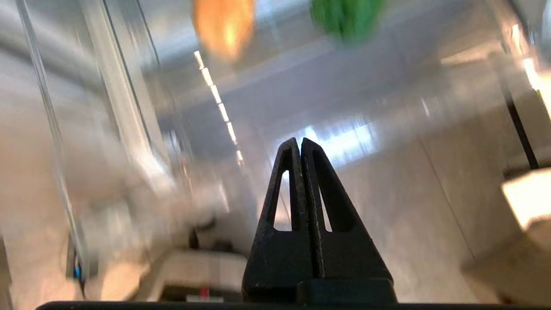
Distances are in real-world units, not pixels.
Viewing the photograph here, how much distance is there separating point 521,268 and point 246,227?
935mm

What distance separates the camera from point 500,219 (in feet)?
3.312

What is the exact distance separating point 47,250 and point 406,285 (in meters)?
1.531

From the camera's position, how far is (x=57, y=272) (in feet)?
4.010

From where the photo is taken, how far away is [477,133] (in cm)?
105.0

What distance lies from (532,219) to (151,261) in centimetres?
149.4

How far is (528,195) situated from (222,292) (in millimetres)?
1154

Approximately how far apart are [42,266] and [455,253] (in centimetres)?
173.0

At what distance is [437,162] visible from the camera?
41.51 inches

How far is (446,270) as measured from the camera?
101.2cm

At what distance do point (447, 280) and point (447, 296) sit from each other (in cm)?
5.5

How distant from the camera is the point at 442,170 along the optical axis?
1.049 metres

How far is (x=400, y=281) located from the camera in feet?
3.365

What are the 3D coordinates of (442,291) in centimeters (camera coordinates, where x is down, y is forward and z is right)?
(49.5, 100.8, 62.1)

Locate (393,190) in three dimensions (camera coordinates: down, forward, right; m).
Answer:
(0.130, 1.059, 0.457)

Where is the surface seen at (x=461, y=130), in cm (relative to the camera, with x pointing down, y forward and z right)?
(-10.2, 105.7, 72.4)

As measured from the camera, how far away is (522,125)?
1.041 m

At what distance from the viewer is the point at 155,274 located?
911mm
